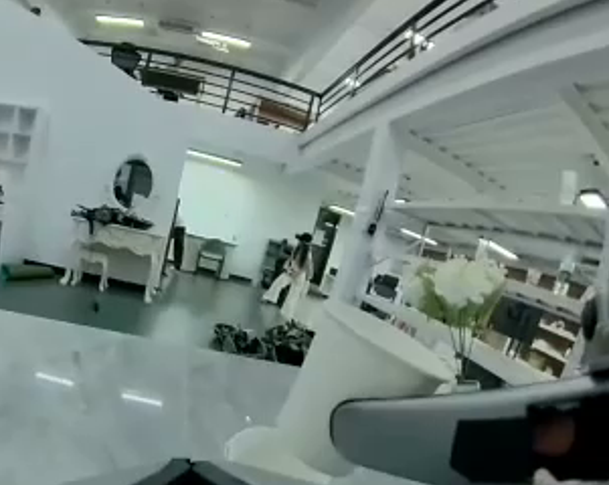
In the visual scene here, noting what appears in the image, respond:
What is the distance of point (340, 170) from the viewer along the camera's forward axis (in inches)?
205.28

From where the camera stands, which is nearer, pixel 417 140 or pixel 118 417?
pixel 118 417

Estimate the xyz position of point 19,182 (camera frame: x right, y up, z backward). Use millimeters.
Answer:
(-2882, 824, -2350)

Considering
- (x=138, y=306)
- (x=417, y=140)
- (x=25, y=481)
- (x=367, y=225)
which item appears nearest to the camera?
(x=25, y=481)

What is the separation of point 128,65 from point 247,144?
7.695 ft

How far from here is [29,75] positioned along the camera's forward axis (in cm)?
240.0

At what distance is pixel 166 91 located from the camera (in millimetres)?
4482

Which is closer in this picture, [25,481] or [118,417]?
[25,481]

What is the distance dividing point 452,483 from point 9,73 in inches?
171.57

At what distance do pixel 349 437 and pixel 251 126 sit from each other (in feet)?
17.208

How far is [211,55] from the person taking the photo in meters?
4.965

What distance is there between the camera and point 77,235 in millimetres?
2495

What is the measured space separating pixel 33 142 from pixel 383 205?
3.607 meters

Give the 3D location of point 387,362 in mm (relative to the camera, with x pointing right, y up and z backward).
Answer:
(35, -46, -121)

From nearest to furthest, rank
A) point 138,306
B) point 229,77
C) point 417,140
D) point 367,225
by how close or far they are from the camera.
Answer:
1. point 138,306
2. point 367,225
3. point 417,140
4. point 229,77

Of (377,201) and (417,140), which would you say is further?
(417,140)

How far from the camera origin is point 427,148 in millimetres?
3644

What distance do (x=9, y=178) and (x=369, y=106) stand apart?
3.960 m

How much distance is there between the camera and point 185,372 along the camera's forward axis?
1.351ft

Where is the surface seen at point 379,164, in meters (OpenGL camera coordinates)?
(0.725, 0.745, -3.117)

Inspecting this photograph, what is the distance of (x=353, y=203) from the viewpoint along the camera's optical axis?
5.908 m

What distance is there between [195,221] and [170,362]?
15.711 feet

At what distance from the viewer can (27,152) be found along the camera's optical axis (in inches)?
94.34
